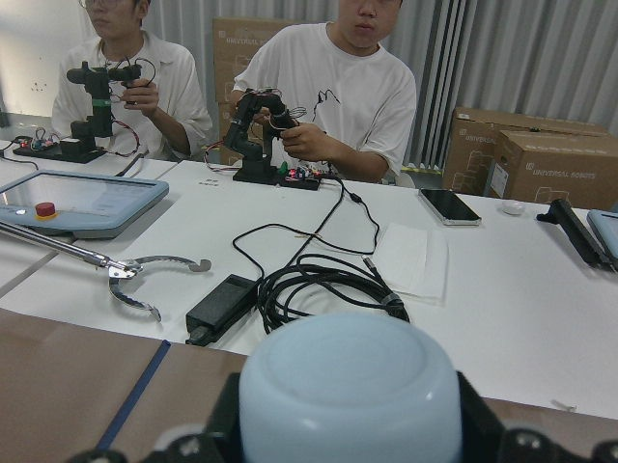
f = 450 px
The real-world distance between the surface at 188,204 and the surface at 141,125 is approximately 54.4 cm.
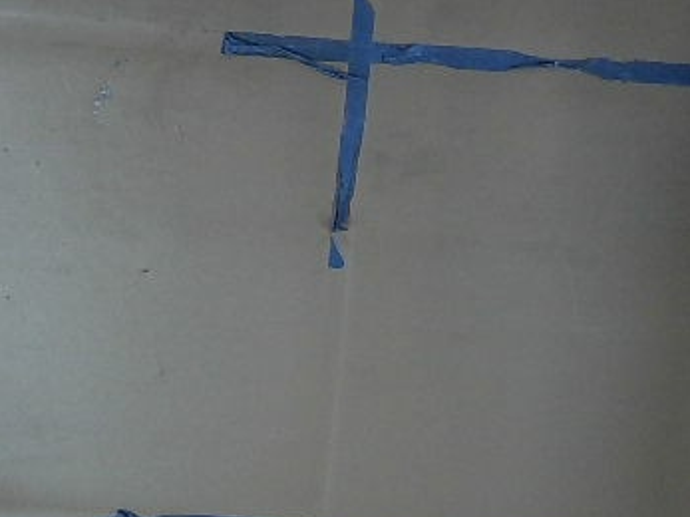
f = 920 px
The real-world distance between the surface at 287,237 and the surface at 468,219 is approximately 8.7 cm.
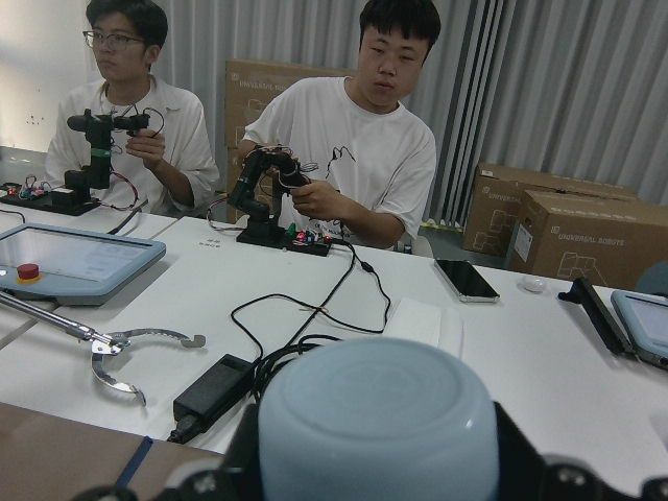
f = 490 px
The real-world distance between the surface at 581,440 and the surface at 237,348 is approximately 47.4 cm.
